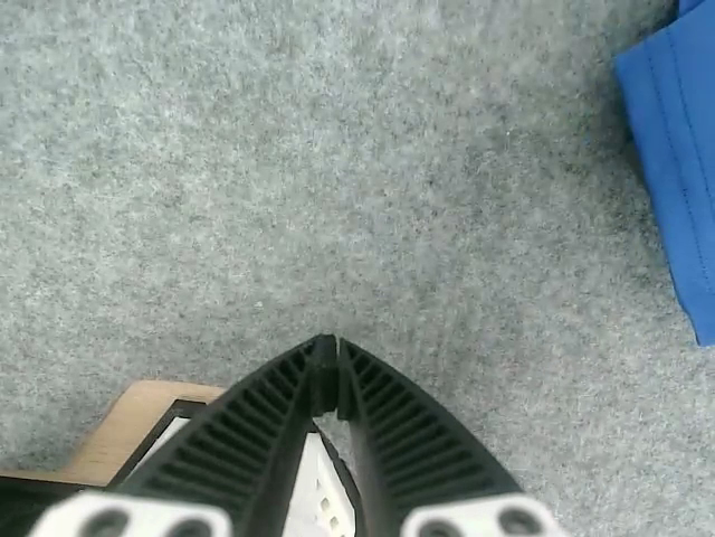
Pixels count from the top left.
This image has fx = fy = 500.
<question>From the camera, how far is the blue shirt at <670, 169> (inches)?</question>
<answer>Approximately 7.1 inches.</answer>
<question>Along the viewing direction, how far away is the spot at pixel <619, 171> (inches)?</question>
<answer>Approximately 8.0 inches.</answer>
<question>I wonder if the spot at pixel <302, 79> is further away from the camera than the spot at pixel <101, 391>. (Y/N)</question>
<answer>N.</answer>
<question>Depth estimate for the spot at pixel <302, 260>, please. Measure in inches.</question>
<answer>Approximately 8.1 inches.</answer>
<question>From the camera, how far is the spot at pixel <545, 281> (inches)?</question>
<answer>Approximately 8.4 inches.</answer>
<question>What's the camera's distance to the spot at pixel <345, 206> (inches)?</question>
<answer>Approximately 7.9 inches.</answer>
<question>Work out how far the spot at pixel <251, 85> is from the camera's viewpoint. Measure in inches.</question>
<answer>Approximately 7.3 inches.</answer>
